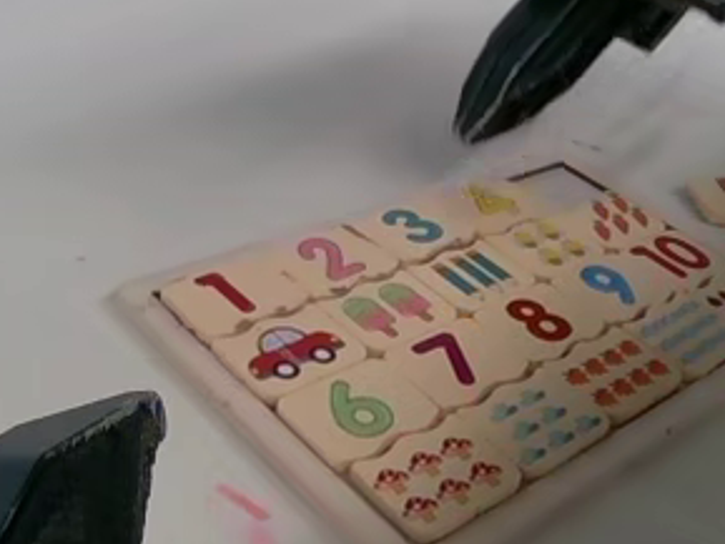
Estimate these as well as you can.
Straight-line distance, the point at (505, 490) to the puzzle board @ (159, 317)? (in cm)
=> 10.4 cm
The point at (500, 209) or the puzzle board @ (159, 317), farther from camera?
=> the point at (500, 209)
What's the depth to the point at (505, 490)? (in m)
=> 0.233 m
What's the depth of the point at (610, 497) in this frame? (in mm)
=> 240 mm
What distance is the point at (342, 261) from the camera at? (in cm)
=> 30.2 cm
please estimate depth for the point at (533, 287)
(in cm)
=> 30.7 cm
